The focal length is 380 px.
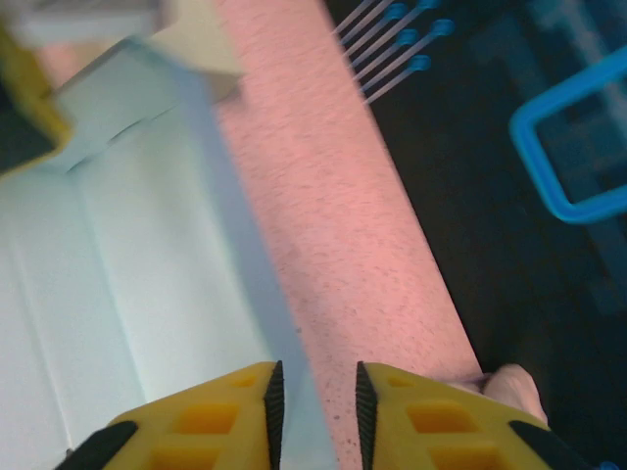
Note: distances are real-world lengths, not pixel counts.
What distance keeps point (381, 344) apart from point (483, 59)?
324mm

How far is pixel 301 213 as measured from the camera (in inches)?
13.64

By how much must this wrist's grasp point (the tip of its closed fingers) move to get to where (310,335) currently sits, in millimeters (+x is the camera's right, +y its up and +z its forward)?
(-5, -41, 210)

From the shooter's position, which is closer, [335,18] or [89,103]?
[89,103]

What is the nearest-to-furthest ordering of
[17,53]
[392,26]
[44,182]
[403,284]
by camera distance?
[17,53] → [44,182] → [403,284] → [392,26]

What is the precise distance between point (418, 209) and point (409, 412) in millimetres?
443

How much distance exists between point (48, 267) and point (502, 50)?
449 millimetres

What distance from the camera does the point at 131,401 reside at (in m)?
0.200

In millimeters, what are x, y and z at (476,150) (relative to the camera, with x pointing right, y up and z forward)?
(184, 101, 435)

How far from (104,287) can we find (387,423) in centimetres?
19.6

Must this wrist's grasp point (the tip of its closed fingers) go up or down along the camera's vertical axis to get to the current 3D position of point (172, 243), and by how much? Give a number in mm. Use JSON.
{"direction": "up", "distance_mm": 32}

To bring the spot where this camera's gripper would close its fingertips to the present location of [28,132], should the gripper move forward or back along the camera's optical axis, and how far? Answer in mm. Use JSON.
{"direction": "forward", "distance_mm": 42}

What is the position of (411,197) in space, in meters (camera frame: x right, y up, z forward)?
(0.125, 0.054, 0.493)

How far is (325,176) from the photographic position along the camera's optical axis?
39.2cm

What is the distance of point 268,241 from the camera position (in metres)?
0.308

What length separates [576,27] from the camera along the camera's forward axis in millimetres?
362

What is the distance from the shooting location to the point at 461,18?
1.385 feet

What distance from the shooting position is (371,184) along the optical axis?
0.447 metres

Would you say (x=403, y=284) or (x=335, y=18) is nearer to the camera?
(x=403, y=284)

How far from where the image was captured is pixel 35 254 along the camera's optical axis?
193 mm

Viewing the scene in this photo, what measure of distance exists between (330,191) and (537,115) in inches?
9.00

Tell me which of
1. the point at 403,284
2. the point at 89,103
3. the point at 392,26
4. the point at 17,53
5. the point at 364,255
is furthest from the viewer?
the point at 392,26

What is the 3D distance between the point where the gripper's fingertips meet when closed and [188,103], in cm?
13.1

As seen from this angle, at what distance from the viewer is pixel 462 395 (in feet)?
0.233

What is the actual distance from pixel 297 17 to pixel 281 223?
0.300 metres

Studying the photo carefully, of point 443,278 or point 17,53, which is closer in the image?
point 17,53

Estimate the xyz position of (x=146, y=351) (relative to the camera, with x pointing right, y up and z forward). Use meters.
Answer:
(-0.090, -0.060, 0.204)
